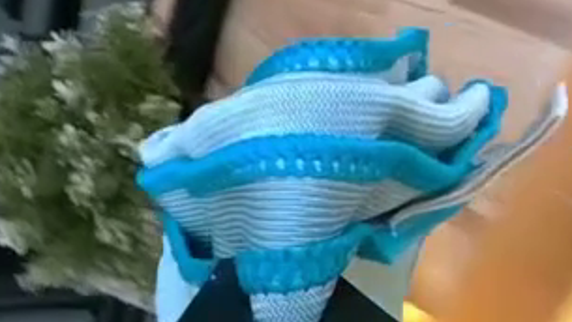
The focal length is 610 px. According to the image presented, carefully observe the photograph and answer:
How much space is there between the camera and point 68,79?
349 mm

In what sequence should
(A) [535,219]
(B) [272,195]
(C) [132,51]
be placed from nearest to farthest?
(B) [272,195], (A) [535,219], (C) [132,51]

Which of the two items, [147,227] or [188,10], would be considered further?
[188,10]

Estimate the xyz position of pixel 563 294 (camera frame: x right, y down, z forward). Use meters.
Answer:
(0.120, 0.059, 0.277)

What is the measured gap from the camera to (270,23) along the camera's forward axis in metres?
0.49

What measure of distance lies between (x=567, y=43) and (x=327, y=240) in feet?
0.80

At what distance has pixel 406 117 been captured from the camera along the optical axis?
0.10 meters

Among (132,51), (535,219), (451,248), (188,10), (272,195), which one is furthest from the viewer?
(188,10)

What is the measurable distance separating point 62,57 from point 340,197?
0.31 metres

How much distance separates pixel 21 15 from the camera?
34.84 inches

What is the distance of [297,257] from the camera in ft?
0.30

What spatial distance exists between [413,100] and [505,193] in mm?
217

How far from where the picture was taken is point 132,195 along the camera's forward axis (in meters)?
0.35

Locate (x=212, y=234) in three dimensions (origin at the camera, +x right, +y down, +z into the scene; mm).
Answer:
(-12, 12, 98)

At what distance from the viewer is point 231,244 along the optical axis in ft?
0.31

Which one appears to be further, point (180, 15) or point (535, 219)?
point (180, 15)

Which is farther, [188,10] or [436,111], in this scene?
[188,10]

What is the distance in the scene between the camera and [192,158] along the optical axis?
0.10 meters

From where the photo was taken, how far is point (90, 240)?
35.9 cm

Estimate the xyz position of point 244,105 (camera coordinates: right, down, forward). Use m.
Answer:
(-0.007, -0.008, 0.094)

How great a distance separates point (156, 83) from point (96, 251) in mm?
111

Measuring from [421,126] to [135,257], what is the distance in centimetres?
29.4

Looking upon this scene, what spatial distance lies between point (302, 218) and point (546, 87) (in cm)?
24.7
